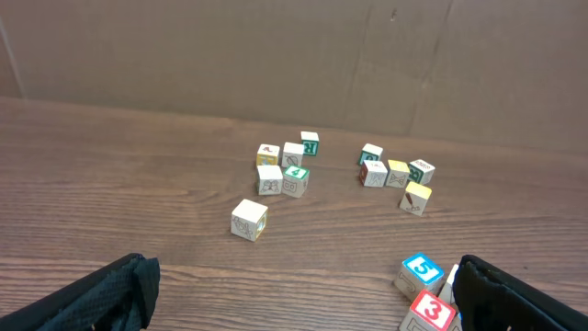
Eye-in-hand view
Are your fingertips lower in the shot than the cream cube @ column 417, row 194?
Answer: Yes
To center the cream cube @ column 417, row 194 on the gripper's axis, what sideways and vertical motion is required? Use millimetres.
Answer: Right 164 millimetres, down 137 millimetres
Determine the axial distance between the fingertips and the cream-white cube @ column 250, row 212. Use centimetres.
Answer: 19.7 centimetres
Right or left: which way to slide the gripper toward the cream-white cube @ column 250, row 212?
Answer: Left
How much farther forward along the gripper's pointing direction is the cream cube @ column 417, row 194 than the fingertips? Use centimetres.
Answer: 27.1 centimetres
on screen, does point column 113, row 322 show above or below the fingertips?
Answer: Below
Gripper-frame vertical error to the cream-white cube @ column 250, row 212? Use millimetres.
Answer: Down 115 millimetres
